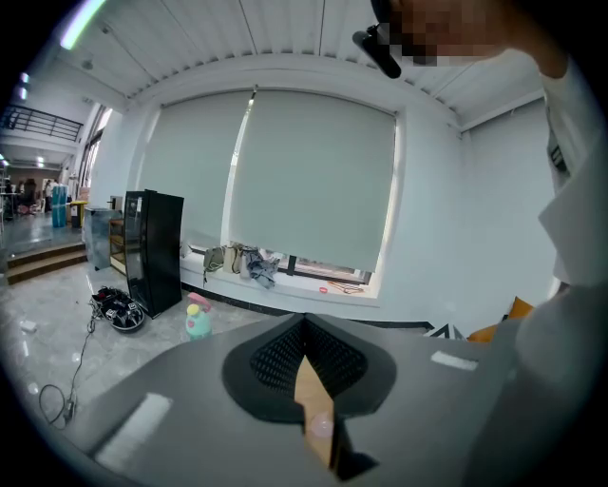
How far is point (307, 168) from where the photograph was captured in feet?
4.540

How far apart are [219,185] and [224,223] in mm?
435

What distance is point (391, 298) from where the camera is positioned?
1.365 meters

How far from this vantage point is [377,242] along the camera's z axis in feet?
4.769

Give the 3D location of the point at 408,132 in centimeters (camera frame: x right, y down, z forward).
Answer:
(115.9, -120.2, 111.5)

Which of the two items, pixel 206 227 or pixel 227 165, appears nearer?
pixel 227 165

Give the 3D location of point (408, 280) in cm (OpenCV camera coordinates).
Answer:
(115.1, 41.1, 133.3)

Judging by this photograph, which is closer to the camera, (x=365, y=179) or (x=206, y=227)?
(x=365, y=179)

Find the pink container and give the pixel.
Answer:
(321, 429)

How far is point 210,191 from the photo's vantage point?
1456 mm

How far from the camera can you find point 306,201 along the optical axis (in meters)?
1.434

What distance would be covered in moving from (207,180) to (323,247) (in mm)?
1564

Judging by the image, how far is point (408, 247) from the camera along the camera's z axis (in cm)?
128.5

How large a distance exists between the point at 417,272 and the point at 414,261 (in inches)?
5.93

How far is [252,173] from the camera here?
1.415 m

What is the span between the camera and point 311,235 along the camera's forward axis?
1.481m

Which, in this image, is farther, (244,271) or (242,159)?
(242,159)

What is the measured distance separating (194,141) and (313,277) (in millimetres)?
2324
